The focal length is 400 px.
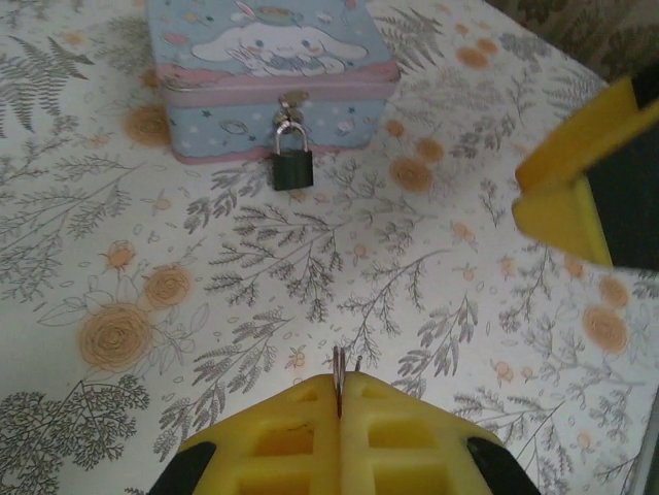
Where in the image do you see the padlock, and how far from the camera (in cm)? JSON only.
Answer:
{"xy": [290, 168], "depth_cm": 30.4}

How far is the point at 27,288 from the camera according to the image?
243 mm

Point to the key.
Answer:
[339,369]

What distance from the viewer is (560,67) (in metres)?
0.506

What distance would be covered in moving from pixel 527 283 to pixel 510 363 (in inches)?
2.92

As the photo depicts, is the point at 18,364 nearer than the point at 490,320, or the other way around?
the point at 18,364

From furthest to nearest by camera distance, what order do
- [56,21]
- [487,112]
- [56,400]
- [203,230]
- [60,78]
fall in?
[487,112]
[56,21]
[60,78]
[203,230]
[56,400]

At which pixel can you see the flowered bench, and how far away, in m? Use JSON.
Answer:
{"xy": [125, 259], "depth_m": 0.265}

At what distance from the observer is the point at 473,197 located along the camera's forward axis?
36.2cm

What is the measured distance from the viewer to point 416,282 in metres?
0.305

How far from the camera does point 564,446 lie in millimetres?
268

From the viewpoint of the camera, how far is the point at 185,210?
293 mm

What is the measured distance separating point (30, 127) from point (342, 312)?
271 mm

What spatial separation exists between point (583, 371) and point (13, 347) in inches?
14.92

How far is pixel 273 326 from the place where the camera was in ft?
0.871

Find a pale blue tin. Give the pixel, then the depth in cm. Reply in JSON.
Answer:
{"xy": [207, 98], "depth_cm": 26.0}

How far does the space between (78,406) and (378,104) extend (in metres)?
0.284

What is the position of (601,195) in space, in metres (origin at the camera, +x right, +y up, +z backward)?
(0.087, 0.017, -0.128)

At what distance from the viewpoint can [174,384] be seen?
0.772 feet

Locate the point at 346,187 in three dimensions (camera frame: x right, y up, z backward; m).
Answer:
(0.011, 0.051, -0.336)
